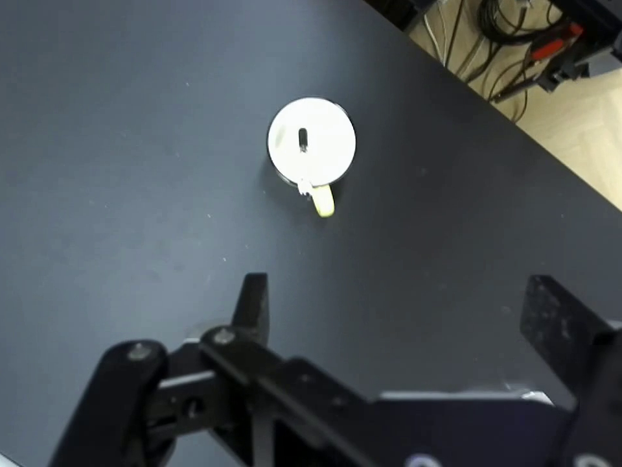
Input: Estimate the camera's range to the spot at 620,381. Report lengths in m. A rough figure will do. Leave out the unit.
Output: 0.09
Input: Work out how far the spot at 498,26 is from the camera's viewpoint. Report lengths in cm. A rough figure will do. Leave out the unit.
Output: 143
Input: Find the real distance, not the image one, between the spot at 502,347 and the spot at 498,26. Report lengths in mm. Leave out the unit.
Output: 1159
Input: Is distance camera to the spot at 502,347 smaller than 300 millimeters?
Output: No
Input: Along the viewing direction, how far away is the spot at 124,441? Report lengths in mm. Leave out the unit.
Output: 82
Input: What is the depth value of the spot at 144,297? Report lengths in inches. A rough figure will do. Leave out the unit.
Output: 22
